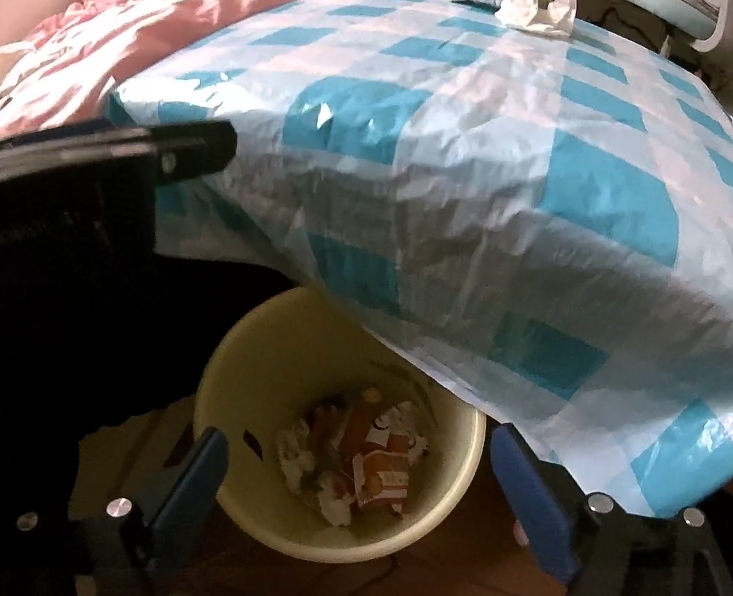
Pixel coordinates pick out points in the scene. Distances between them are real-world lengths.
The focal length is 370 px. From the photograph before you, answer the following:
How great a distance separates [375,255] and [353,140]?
0.06 metres

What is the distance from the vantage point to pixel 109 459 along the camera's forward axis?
0.38 meters

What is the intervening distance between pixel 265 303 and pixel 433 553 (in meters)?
0.37

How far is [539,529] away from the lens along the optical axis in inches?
2.73

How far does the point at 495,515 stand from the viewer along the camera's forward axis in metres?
0.40

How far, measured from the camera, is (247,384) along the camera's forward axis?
1.051ft

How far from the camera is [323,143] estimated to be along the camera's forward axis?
0.15 meters

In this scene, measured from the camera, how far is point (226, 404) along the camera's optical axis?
0.940 feet

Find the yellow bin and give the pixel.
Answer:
(455, 456)

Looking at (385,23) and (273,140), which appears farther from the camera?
(385,23)

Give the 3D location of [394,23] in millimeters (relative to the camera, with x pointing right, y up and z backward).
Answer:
(24, 234, -246)

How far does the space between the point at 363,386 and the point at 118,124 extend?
1.286 ft

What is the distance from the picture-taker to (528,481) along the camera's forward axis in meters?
0.08

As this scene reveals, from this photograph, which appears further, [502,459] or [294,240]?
[294,240]

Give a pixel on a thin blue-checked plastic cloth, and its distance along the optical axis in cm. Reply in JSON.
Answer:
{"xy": [478, 201], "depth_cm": 12.7}

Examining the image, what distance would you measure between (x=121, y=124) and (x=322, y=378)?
13.79 inches

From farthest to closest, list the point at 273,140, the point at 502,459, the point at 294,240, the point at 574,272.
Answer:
the point at 294,240 > the point at 273,140 > the point at 574,272 > the point at 502,459

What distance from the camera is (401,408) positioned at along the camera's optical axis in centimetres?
42.1

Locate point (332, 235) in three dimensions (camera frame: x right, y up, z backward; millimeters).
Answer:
(-18, 33, -191)
